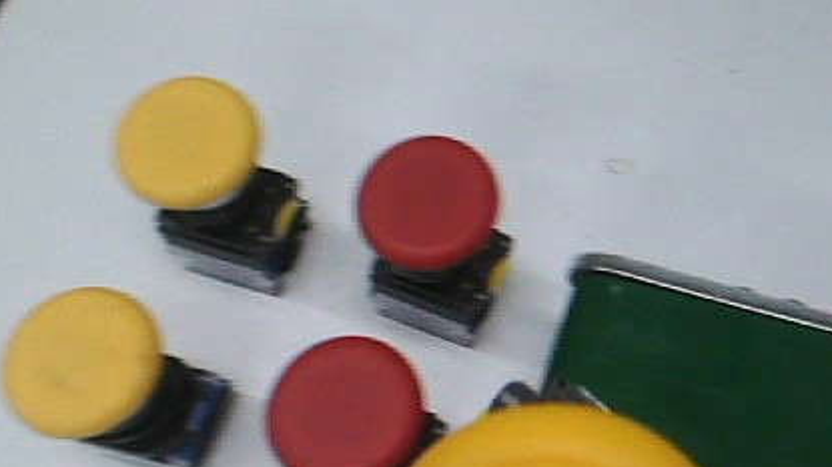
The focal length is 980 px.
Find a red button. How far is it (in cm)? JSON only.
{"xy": [428, 195], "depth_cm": 25.5}
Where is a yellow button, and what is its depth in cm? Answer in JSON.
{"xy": [85, 355], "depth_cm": 23.9}
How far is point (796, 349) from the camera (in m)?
0.25
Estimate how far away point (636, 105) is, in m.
0.35
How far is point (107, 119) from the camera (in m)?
0.34
